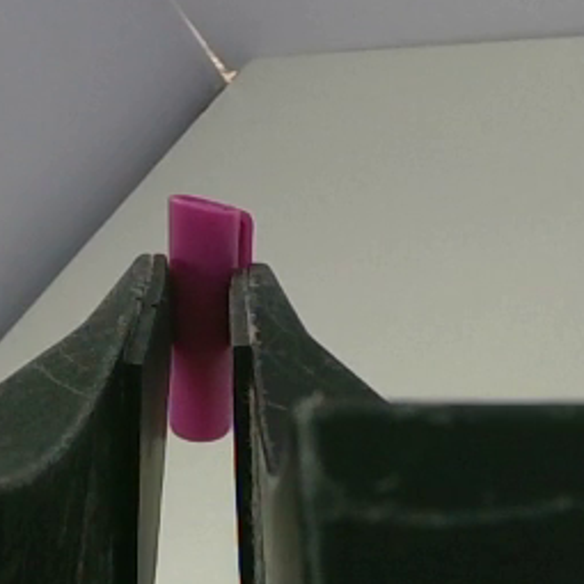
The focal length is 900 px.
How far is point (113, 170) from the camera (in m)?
0.918
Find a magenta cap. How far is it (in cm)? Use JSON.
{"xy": [211, 234], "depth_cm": 14.8}
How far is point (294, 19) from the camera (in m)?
0.846
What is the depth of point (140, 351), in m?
0.104
